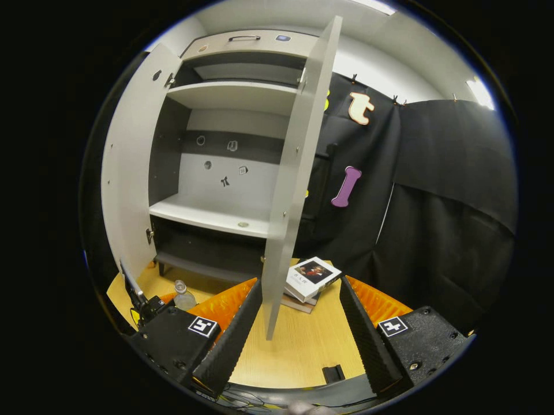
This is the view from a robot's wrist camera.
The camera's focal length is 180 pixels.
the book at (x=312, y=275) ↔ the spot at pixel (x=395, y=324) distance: 617 millimetres
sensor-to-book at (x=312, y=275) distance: 619 millimetres
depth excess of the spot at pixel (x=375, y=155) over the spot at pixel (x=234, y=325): 896 millimetres
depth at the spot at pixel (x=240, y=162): 653 millimetres
